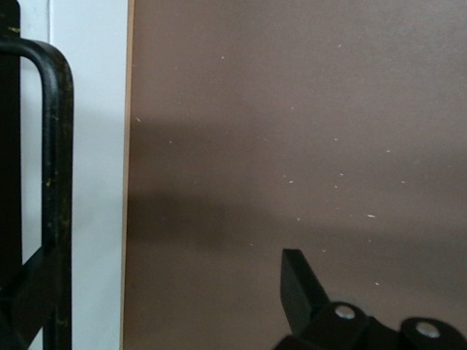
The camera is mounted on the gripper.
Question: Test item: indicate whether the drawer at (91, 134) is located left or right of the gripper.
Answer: left

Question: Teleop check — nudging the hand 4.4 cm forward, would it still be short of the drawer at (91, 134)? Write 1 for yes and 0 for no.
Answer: 1

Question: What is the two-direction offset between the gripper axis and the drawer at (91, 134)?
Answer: left by 5.7 cm, up by 5.1 cm

